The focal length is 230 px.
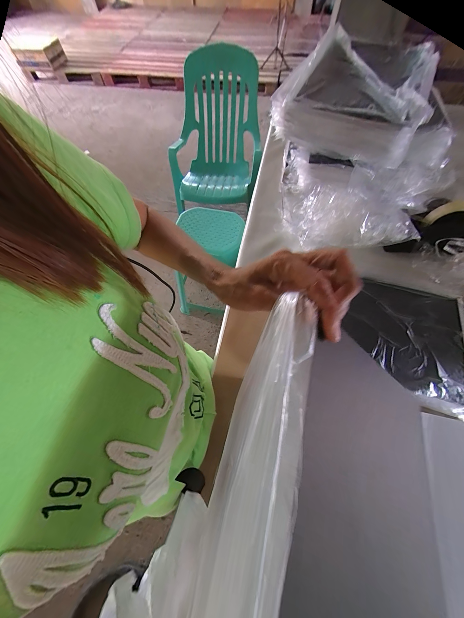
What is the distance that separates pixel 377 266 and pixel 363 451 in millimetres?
419

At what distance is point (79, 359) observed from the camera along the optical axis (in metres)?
0.160

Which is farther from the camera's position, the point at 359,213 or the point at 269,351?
the point at 359,213

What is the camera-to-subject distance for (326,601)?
31.8 cm

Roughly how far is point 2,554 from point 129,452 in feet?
0.248

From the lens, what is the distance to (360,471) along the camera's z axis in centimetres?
40.6

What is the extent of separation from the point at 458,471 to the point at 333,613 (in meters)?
0.280

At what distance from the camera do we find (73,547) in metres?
0.150

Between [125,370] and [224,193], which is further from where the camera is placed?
[224,193]

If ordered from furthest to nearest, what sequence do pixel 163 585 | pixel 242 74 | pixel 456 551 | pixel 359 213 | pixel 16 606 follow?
pixel 242 74, pixel 359 213, pixel 456 551, pixel 163 585, pixel 16 606

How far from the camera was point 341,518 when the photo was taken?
1.249 ft

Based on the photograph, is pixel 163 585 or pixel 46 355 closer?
pixel 46 355

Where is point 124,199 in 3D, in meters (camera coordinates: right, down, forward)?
(-0.120, -0.122, 0.252)

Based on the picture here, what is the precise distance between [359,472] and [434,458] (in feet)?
0.401

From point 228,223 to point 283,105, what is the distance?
57.5cm

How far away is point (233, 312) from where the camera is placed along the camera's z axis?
53.4 cm

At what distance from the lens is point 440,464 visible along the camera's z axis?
379 millimetres

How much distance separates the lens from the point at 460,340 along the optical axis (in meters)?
0.488

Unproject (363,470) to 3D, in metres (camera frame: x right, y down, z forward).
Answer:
(0.235, 0.289, 0.406)

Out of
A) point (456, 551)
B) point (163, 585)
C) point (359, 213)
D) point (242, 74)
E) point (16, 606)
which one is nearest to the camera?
point (16, 606)

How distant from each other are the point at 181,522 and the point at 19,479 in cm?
16.9

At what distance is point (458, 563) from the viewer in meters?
0.321

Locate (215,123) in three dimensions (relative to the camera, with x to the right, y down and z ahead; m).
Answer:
(-0.126, -1.438, 1.754)
